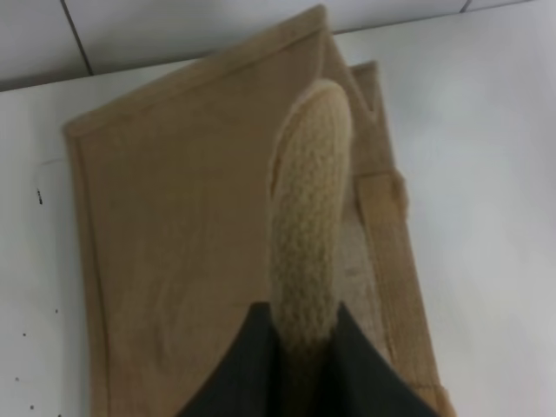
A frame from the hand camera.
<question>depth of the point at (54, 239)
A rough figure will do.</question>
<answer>Approx. 41 cm</answer>
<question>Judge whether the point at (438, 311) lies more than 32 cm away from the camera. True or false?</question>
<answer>True</answer>
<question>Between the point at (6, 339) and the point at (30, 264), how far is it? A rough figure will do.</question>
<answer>Approx. 6 cm</answer>
